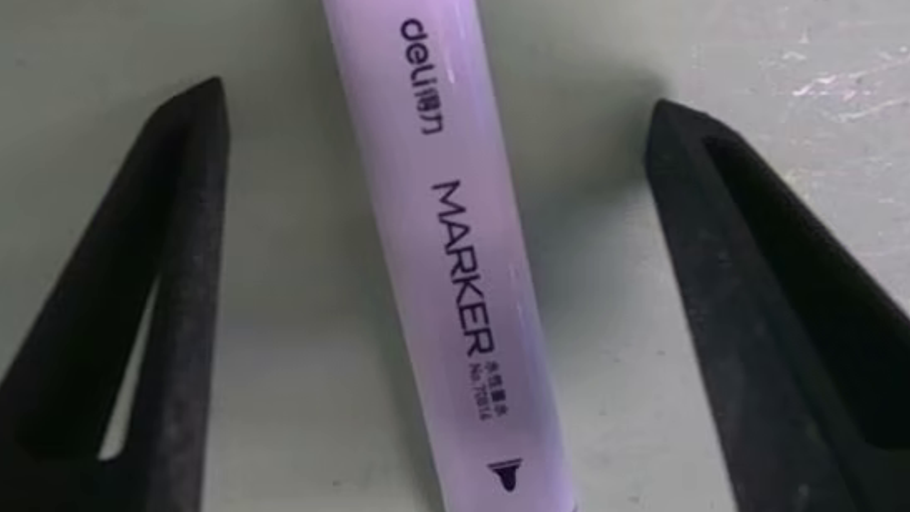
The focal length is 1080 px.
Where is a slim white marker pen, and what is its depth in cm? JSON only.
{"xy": [433, 228], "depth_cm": 11.5}
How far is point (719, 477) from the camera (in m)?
0.145
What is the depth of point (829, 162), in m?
0.131
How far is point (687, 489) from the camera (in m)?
0.145
